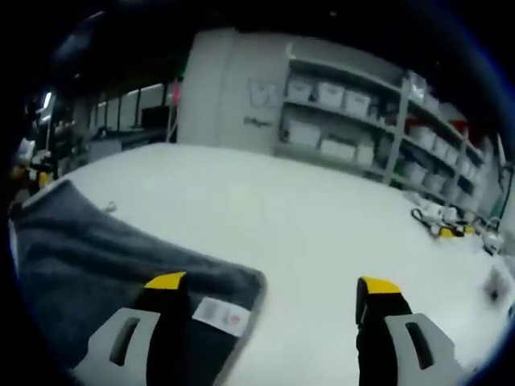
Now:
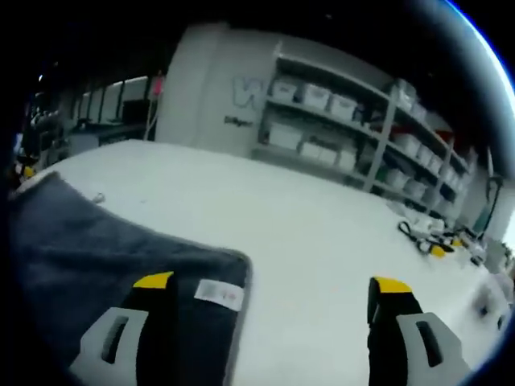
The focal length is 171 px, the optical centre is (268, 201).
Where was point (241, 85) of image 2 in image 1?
[257, 87]
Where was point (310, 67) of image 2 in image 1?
[322, 66]
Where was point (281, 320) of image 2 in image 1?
[305, 273]
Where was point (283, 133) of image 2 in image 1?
[302, 131]
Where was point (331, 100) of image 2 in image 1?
[346, 97]
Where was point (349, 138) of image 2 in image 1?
[366, 133]
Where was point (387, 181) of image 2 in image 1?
[405, 174]
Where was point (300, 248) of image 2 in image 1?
[320, 224]
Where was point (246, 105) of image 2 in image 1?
[264, 106]
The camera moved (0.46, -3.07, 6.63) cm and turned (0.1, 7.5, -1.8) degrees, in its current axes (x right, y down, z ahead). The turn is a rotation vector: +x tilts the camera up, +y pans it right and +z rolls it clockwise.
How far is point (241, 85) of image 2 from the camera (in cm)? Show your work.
In image 1: (257, 87)
Lens distortion: too large to triangulate
Depth ~ 204.9 cm
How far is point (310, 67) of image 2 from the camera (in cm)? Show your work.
In image 1: (322, 66)
Lens distortion: too large to triangulate
Depth ~ 147.7 cm
